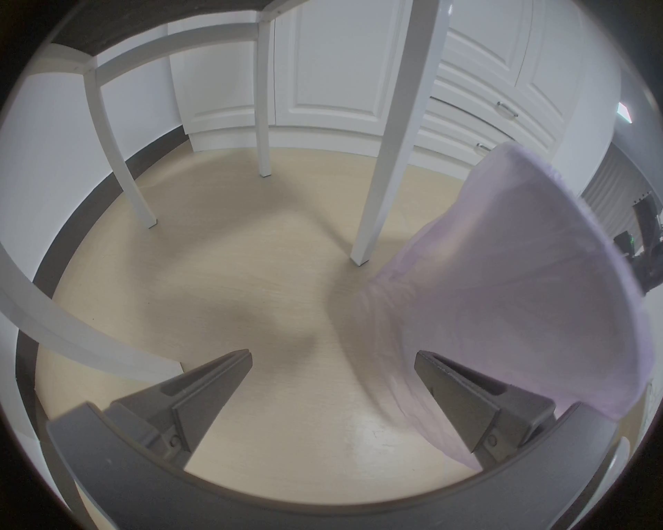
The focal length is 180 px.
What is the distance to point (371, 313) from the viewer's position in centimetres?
25.7

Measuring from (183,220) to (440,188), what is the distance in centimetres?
76.2

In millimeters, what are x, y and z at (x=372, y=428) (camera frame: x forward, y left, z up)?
(168, -50, -199)

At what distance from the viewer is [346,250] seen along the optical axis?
322 millimetres

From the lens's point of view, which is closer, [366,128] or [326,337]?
[326,337]

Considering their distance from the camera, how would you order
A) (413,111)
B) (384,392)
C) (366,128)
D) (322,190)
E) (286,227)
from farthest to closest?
(366,128) > (322,190) > (286,227) > (384,392) > (413,111)

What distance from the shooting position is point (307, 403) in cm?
18.1

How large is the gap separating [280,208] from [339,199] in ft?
0.466

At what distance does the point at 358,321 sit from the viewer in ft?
0.814

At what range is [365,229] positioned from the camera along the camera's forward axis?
24.6cm

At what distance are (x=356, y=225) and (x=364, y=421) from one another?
334 mm

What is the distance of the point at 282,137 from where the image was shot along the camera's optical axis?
1.846 ft

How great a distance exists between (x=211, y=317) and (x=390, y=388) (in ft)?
0.869

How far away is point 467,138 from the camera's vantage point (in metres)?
0.474

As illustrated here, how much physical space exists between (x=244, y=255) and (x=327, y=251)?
0.146 meters

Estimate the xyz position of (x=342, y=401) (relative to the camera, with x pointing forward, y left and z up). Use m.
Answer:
(0.186, -0.014, -0.166)

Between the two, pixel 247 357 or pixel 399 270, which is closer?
pixel 247 357

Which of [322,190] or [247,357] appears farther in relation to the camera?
[322,190]

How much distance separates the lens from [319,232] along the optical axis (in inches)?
13.41

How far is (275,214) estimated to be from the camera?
1.192 ft

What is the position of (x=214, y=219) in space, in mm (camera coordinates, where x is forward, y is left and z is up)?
(340, 252, 99)

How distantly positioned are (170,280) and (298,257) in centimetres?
23.6

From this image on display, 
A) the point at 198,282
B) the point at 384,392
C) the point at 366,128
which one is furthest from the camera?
the point at 366,128
